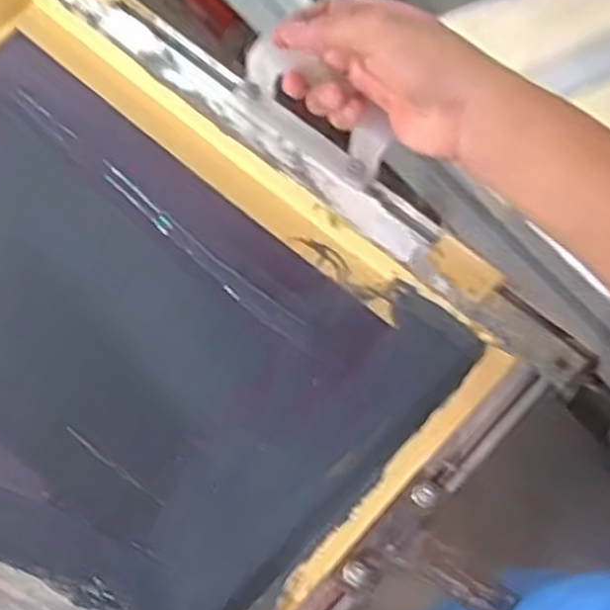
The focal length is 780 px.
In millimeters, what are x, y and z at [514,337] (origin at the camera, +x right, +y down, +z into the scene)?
(130, 24, 511)

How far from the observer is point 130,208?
57.0cm

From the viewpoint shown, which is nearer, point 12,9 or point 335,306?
point 335,306

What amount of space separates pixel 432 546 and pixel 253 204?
27.5 centimetres

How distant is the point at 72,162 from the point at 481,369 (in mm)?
325

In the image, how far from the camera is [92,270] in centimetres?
55.2

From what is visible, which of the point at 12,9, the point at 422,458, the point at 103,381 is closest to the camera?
the point at 422,458

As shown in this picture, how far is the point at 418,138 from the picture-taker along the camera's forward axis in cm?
50.3

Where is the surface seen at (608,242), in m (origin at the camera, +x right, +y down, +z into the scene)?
(0.168, -0.031, 0.473)

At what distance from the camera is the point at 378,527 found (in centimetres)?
44.2

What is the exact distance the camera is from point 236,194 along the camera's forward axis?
1.898 ft

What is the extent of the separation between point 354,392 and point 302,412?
1.44 inches

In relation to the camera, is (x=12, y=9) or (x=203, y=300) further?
(x=12, y=9)

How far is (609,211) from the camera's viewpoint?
18.56 inches

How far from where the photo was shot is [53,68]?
2.027ft

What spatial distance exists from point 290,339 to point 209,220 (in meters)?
0.11

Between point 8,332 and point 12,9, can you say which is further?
point 12,9

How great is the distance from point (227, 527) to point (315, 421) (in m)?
0.09

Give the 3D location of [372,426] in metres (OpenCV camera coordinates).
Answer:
(0.042, 0.079, 0.498)

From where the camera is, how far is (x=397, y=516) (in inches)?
17.53

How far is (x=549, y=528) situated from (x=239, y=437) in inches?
36.00

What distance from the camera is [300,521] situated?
0.47 meters

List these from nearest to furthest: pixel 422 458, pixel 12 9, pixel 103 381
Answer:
pixel 422 458
pixel 103 381
pixel 12 9
